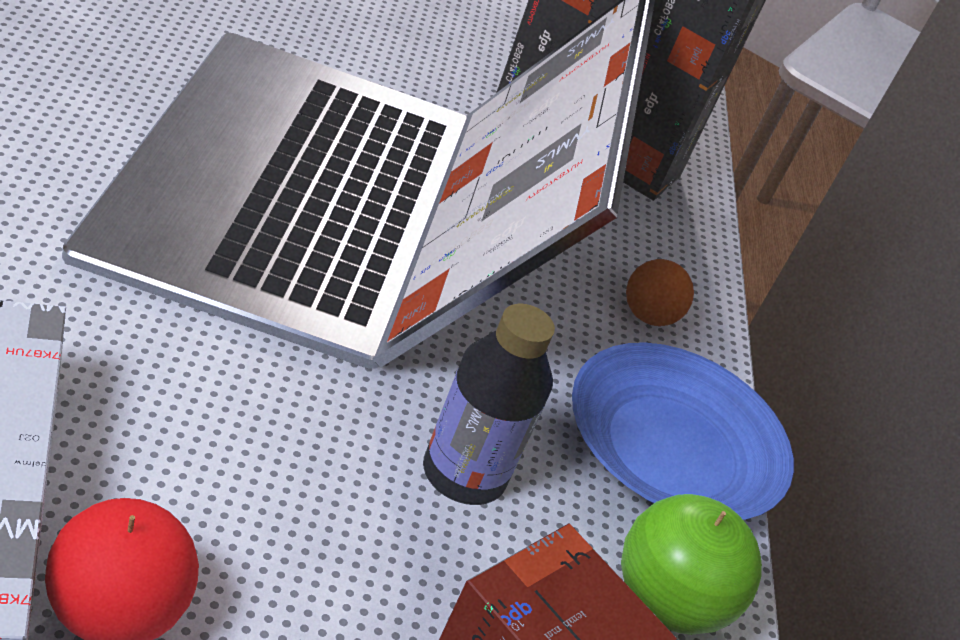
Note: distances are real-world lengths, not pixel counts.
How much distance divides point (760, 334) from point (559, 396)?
3.951 feet

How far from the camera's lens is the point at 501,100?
3.286 ft

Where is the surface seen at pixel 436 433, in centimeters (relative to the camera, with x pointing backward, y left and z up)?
(-74.5, 2.6, -6.7)

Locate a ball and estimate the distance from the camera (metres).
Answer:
(660,292), 0.897 metres

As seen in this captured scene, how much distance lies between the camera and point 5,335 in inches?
26.12

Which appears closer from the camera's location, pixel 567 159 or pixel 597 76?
pixel 567 159

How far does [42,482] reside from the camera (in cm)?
60.3

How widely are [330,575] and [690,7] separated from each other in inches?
20.60

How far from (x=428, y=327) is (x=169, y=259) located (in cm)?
17.9

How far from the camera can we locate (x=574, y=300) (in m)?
0.927

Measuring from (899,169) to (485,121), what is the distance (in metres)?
0.842

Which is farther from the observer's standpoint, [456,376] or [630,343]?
[630,343]

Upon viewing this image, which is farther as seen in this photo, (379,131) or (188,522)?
(379,131)

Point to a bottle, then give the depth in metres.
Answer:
[492,408], 0.700 metres

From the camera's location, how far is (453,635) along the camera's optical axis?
0.650 metres

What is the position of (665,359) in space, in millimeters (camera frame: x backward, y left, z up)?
(-875, -129, -27)

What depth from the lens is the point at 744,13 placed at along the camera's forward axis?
944mm

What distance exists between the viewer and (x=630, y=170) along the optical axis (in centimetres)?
105.3

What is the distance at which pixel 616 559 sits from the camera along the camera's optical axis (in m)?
0.755
